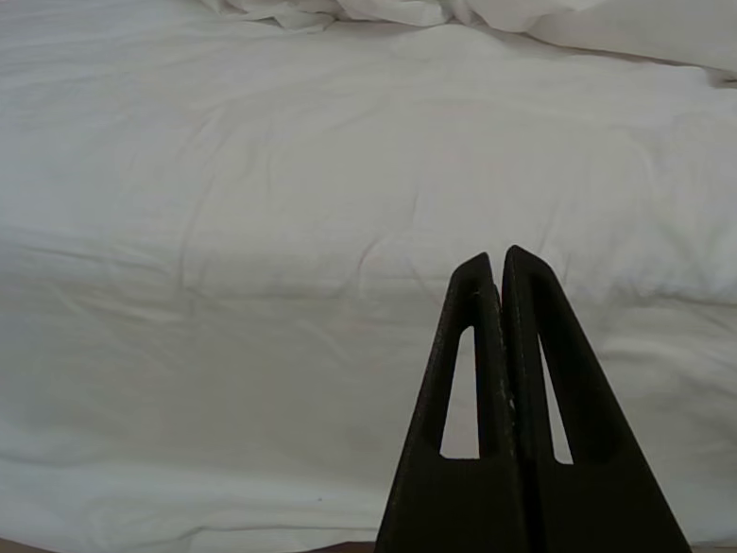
> i need the depth for the white cover at 311,235
Roughly 14.7in.
> Using depth, how far is the white cover at 311,235 from point 113,72?
That's roughly 10.3in.
> How far off is point 508,90 from whoever took this picture?
Depth: 19.1in.
> Give me the range from the camera to point 520,54.
It's 22.0in away.
> How far off is point 670,298 from whoever took this picture?
The camera is 13.8in from point 670,298.
> From point 184,488, how far is point 520,54?
Looks like 18.5in.
> point 113,72 further from lens than point 208,13
(Y/N)
N
> Of point 712,517 and point 184,488, which one is farther from the camera?
That would be point 184,488.
